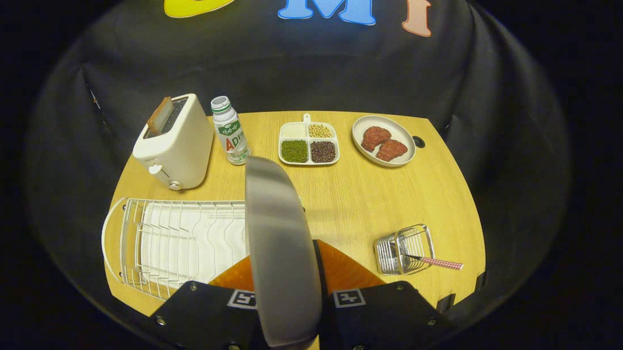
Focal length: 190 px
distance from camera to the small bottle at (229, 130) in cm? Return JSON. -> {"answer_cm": 33.9}
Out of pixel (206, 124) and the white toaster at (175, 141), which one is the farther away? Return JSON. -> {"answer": "pixel (206, 124)"}
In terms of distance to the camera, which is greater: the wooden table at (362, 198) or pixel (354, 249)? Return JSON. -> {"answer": "wooden table at (362, 198)"}
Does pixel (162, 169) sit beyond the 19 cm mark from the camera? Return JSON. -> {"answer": true}
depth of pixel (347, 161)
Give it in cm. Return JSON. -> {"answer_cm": 48.4}
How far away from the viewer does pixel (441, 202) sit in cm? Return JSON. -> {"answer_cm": 42.2}
